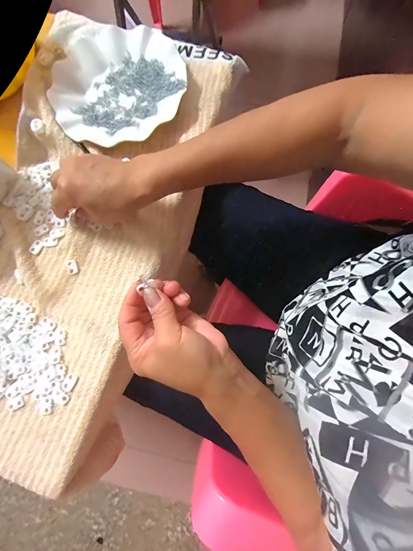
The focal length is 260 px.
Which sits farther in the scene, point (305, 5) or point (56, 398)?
point (305, 5)

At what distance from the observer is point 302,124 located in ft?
0.736

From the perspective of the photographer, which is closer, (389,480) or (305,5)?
(389,480)

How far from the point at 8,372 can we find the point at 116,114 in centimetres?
35.8

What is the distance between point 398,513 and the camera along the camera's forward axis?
0.146 metres

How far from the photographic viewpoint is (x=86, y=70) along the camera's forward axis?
367 mm

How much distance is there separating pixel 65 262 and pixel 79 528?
848mm

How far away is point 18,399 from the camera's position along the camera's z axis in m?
0.296

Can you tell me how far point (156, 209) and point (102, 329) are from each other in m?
0.160

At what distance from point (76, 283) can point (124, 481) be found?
2.280 ft

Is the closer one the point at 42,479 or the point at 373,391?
the point at 373,391

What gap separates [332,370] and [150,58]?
0.458m

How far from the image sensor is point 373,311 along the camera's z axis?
0.639ft

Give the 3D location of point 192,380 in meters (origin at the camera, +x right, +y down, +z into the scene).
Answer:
(-0.012, 0.086, 0.210)

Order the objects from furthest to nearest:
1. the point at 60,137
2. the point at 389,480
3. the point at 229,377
the point at 60,137 > the point at 229,377 > the point at 389,480

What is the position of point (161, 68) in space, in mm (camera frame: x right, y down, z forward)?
(-62, -288, 355)

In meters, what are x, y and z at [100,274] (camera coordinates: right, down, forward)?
(-0.133, -0.002, 0.319)

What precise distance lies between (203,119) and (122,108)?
11.6cm

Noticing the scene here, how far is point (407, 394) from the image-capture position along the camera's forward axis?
0.164 m

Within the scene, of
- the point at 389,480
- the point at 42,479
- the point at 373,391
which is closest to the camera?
the point at 389,480

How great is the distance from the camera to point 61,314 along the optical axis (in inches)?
12.15

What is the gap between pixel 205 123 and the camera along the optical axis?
35.4 cm

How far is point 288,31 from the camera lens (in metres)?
1.034
